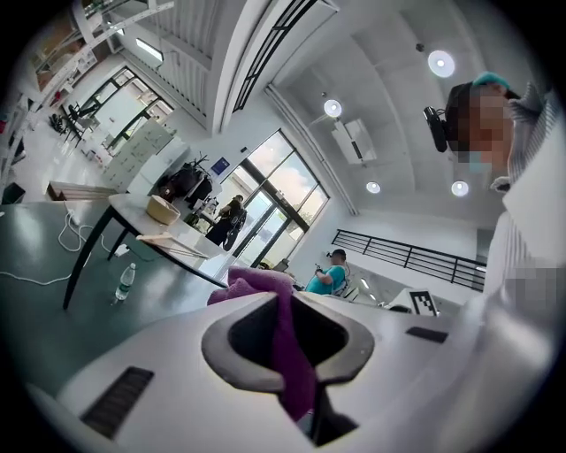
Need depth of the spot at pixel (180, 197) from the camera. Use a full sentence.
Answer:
The spot at pixel (180, 197) is at a depth of 2.8 meters.
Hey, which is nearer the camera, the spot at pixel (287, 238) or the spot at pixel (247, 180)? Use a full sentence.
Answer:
Of the spot at pixel (287, 238) and the spot at pixel (247, 180), the one in front from the camera's view is the spot at pixel (247, 180).
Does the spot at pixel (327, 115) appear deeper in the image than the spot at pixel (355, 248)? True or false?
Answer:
False.
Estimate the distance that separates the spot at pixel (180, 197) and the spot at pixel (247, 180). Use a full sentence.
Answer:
The Euclidean distance from the spot at pixel (180, 197) to the spot at pixel (247, 180) measures 2.0 meters.
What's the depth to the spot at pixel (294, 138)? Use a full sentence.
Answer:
Along the camera's viewing axis, the spot at pixel (294, 138) is 4.2 meters out.
